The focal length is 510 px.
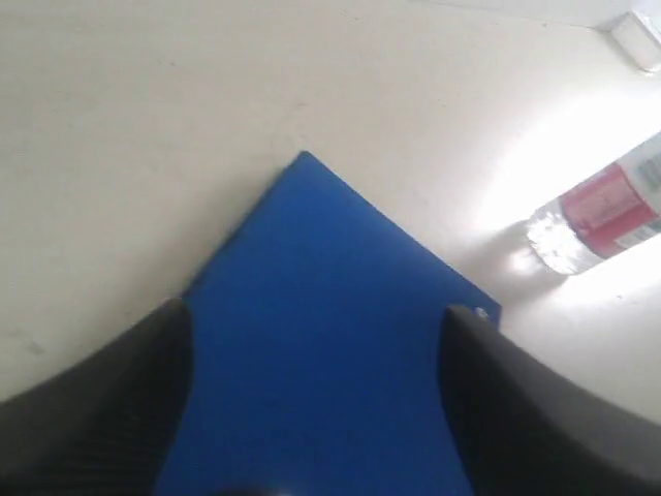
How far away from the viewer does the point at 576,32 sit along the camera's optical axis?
0.85m

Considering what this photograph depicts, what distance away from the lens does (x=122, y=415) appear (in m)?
0.08

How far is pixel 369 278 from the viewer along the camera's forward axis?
0.26m

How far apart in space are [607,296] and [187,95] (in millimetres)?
370

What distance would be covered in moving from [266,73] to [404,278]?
163mm

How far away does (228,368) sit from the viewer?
201 millimetres

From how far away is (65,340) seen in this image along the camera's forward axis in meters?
0.18

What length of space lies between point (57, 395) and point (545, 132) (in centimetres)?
55.9

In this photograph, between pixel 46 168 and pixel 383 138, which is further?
pixel 383 138

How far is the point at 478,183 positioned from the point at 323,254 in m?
0.20

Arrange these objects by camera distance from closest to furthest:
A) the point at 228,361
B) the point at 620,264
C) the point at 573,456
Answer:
1. the point at 573,456
2. the point at 228,361
3. the point at 620,264

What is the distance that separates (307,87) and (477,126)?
189 millimetres

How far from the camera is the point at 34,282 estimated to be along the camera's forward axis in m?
0.19

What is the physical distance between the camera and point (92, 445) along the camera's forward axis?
0.07m

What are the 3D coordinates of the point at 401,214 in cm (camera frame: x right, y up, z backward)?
(4.8, 0.7, -33.3)

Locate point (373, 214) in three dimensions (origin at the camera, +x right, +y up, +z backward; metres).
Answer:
(0.026, 0.006, -0.295)

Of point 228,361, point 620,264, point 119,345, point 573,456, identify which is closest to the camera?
point 573,456

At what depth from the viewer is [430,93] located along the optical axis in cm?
45.0

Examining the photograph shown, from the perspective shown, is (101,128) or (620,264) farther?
(620,264)

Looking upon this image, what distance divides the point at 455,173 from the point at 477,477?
0.33 m

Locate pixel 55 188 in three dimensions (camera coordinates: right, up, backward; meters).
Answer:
(-0.113, 0.015, -0.212)

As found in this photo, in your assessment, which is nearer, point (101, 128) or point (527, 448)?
point (527, 448)

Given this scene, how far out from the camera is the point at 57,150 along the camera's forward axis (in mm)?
222
